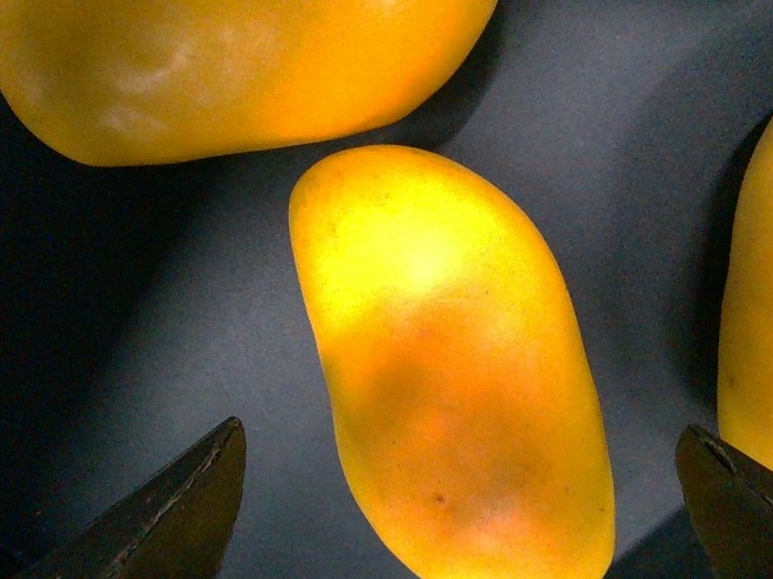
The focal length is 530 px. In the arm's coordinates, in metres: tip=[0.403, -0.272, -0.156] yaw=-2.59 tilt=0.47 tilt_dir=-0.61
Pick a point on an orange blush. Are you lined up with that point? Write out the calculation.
Orange blush: at (450, 376)
Where the gripper would land: (460, 433)
Gap right in the picture ~ -0.002 m
Gap up in the picture ~ 0.012 m
Picture right, in the arm's axes = (cos(yaw), sin(yaw)) = (cos(-2.59), sin(-2.59)) = (-0.852, -0.524)
Picture up, in the arm's axes = (-sin(yaw), cos(yaw)) = (0.524, -0.852)
Move = gap right * picture right + gap up * picture up = -0.002 * (-0.852, -0.524) + 0.012 * (0.524, -0.852) = (0.008, -0.009) m
New position = tip + move = (0.403, -0.272) + (0.008, -0.009) = (0.411, -0.281) m
Length of the move = sqrt(0.008**2 + (-0.009)**2) = 0.012 m
Lined up (within 0.02 m)? 0.012 < 0.02, so yes
